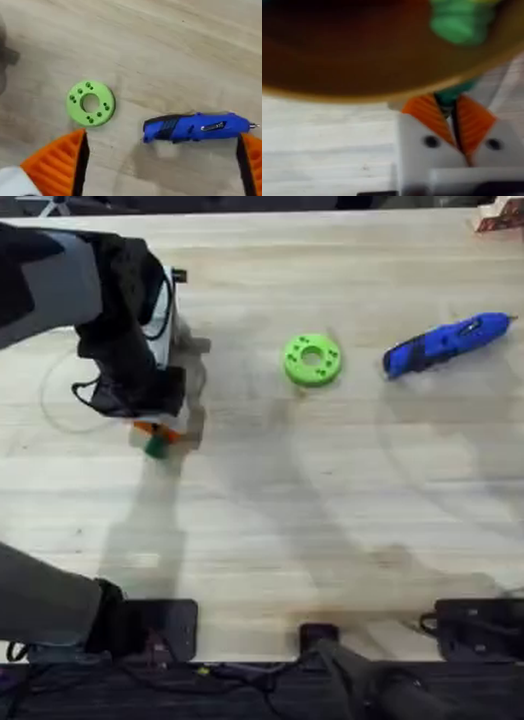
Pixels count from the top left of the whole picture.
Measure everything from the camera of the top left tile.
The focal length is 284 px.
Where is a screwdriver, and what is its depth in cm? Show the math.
Pixel: (196, 127)
Edges: (143, 131), (251, 123)
Apparent size = sqrt((251 - 143)^2 + (131 - 123)^2) = 108 px
Real size: about 20.1 cm
Distance from the camera = focal length * real size / apparent size = 284 * 20.1 / 108 = 52.9 cm
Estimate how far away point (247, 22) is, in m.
0.587
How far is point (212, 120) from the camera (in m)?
0.525
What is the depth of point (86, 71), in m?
0.559
